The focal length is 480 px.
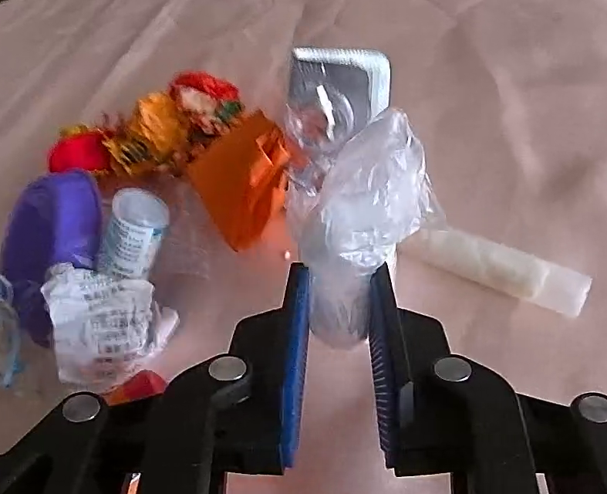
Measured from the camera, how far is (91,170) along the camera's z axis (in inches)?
8.20

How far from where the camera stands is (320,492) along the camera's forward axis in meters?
0.127

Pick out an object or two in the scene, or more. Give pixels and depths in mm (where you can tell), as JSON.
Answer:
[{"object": "silver pouch", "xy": [338, 89], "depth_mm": 145}, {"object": "crumpled clear plastic bag", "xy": [369, 189]}, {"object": "white foam stick", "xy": [497, 266], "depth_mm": 146}]

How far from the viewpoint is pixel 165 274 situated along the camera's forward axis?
0.606ft

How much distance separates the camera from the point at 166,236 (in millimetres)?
196

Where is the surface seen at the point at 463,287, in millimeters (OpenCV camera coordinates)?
(52, 15, 151)

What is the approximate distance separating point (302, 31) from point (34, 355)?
22.7 cm

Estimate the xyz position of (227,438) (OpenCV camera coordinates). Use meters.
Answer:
(-0.013, 0.032, 0.074)

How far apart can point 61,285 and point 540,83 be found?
0.213 m

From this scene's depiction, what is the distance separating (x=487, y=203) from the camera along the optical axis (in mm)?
166

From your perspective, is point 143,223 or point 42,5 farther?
point 42,5

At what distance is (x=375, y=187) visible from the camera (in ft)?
0.366

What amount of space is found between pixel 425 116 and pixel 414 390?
0.487 feet

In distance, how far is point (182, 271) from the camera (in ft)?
0.603

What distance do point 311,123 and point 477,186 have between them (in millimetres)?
69

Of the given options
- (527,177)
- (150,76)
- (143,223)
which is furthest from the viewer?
(150,76)

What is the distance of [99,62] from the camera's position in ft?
1.001
